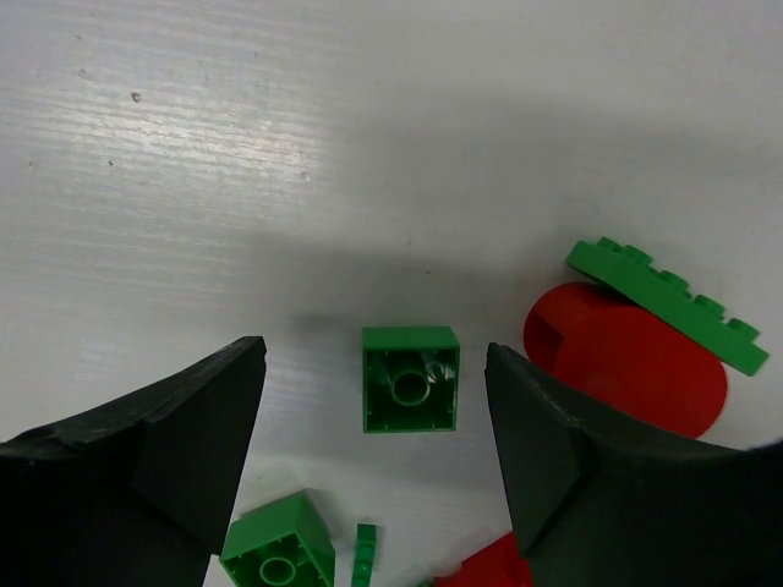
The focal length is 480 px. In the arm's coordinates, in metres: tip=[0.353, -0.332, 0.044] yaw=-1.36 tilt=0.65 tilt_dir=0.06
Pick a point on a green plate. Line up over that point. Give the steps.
Green plate: at (667, 305)
Where the gripper would land: (370, 345)
Gap right in the image ≈ 0.090 m
Gap up in the image ≈ 0.015 m
Image right, in the arm's axes = (cos(yaw), sin(yaw)) = (cos(-1.36), sin(-1.36)) = (0.209, -0.978)
Image up, in the arm's axes = (-sin(yaw), cos(yaw)) = (0.978, 0.209)
Move = gap right × image right + gap up × image up = 0.090 × (0.209, -0.978) + 0.015 × (0.978, 0.209) = (0.033, -0.085) m
Target = tip + move = (0.353, -0.332) + (0.033, -0.085) = (0.386, -0.417) m
Distance to move = √(0.033² + (-0.085)²) = 0.091 m
Lined up already (within 0.02 m)? 0.091 ≥ 0.02, so no
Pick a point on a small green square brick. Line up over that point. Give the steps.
Small green square brick: at (412, 378)
Where the gripper would land: (370, 345)
Gap right in the image ≈ 0.015 m
Gap up in the image ≈ -0.013 m
Image right, in the arm's axes = (cos(yaw), sin(yaw)) = (cos(-1.36), sin(-1.36)) = (0.209, -0.978)
Image up, in the arm's axes = (-sin(yaw), cos(yaw)) = (0.978, 0.209)
Move = gap right × image right + gap up × image up = 0.015 × (0.209, -0.978) + (-0.013) × (0.978, 0.209) = (-0.010, -0.017) m
Target = tip + move = (0.353, -0.332) + (-0.010, -0.017) = (0.343, -0.349) m
Distance to move = √((-0.010)² + (-0.017)²) = 0.01972 m
Lined up already (within 0.02 m)? 0.01972 < 0.02, so yes
